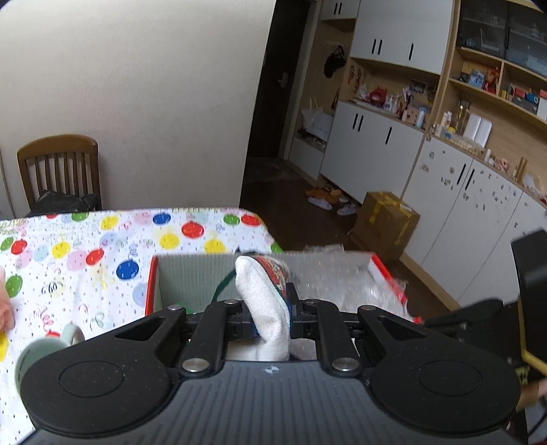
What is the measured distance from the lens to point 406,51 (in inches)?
56.23

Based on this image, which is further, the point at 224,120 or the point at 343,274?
the point at 224,120

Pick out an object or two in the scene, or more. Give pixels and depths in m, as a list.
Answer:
- dark bag (65, 202): 0.835 m

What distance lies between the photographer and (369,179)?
6.716 feet

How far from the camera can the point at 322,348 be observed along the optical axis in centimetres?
6.9

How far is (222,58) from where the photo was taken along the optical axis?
947mm

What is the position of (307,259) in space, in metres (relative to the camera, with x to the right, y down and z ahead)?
(0.044, 0.039, 0.311)

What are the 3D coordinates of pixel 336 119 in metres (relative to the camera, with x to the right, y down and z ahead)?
(0.641, -1.052, 2.275)

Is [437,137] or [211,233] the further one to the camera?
[437,137]

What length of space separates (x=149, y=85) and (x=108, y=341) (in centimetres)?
113.7

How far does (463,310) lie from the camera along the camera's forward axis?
0.564 ft

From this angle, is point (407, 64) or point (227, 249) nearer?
point (227, 249)

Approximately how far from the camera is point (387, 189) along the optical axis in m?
1.90

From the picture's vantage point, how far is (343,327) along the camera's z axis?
8.1cm

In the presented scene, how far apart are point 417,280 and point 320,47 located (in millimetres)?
2646

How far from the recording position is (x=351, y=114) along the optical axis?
6.904 feet

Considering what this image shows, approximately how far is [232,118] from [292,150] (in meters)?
1.99

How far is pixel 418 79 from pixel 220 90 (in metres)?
1.77
